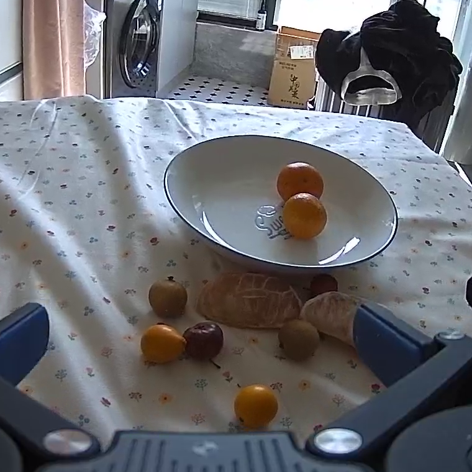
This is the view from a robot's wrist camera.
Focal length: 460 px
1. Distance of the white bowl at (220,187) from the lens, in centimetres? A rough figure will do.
44
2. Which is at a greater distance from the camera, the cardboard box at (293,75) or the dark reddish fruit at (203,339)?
cardboard box
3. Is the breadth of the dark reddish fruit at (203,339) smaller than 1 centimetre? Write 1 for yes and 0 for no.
0
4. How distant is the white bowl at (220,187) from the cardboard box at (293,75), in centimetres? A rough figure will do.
227
